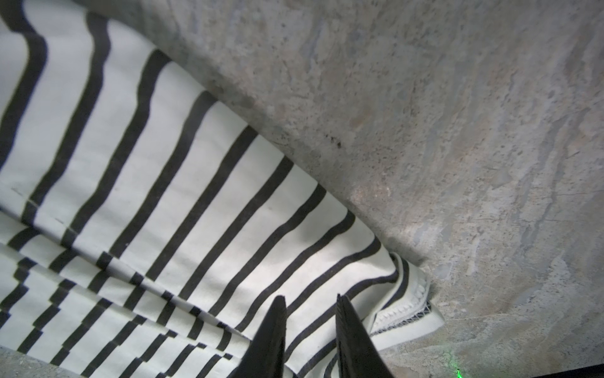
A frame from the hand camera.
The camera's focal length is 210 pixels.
**would 10 mm of forward travel leave the gripper short of the fabric near 164,222**
yes

**how much do i slide the jaws over and up or down so they're lined up on the fabric near 164,222
Report lengths in mm. Digits only. Use signs: + is left and up.**
+67, +29

